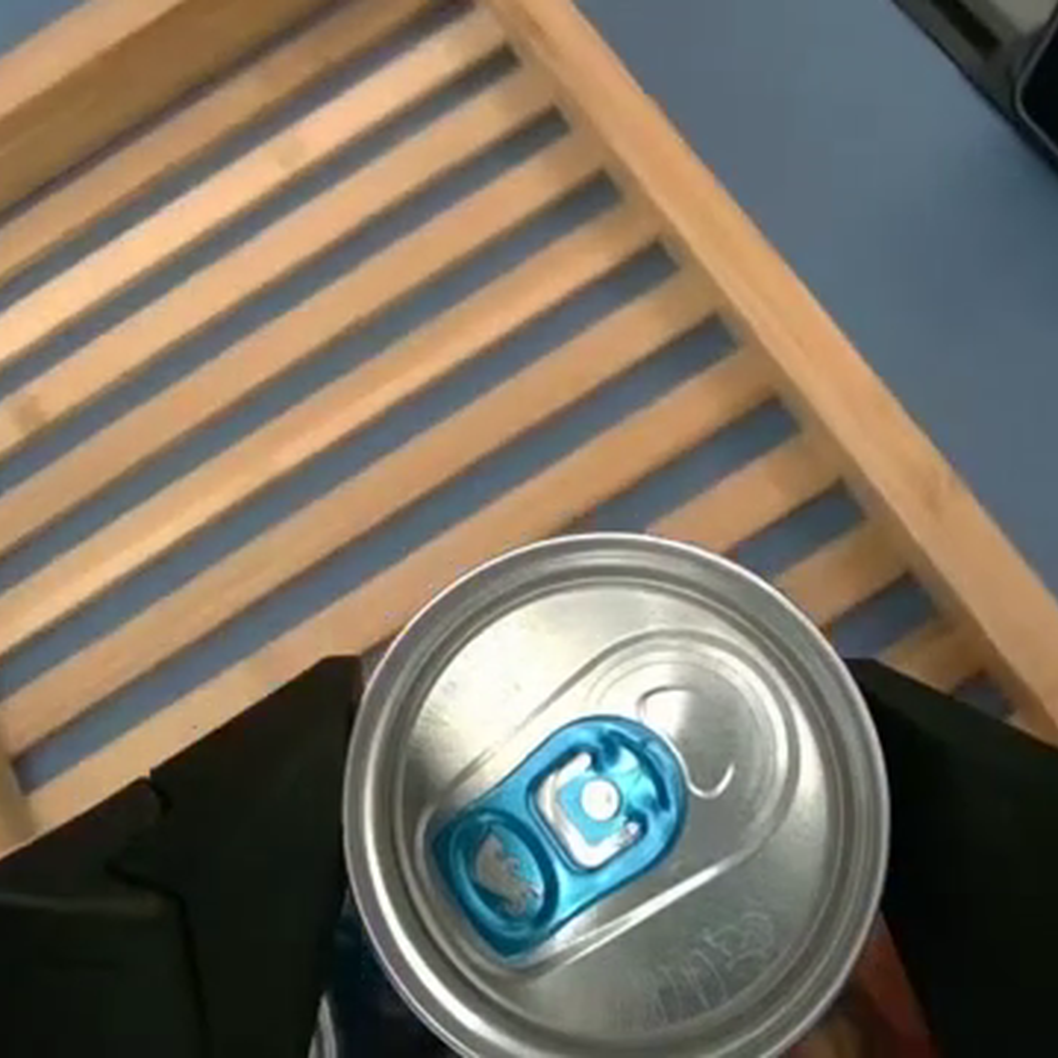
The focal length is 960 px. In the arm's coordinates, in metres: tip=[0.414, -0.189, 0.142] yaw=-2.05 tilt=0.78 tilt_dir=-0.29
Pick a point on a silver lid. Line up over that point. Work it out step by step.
Silver lid: pixel (615, 633)
Spot straight below the gripper: (599, 703)
Error right in the image ≈ 0.004 m
Error up in the image ≈ 0.004 m
Image right, in the arm's axes = (cos(yaw), sin(yaw)) = (cos(-2.05), sin(-2.05)) = (-0.461, -0.887)
Image up, in the arm's axes = (-sin(yaw), cos(yaw)) = (0.887, -0.461)
Move = error right × image right + error up × image up = 0.004 × (-0.461, -0.887) + 0.004 × (0.887, -0.461) = (0.002, -0.005) m
Goal = tip + move = (0.414, -0.189) + (0.002, -0.005) = (0.416, -0.194) m
Distance to move = √(0.002² + (-0.005)²) = 0.005 m
Lined up to begin with (within 0.02 m)? 0.005 < 0.02, so yes
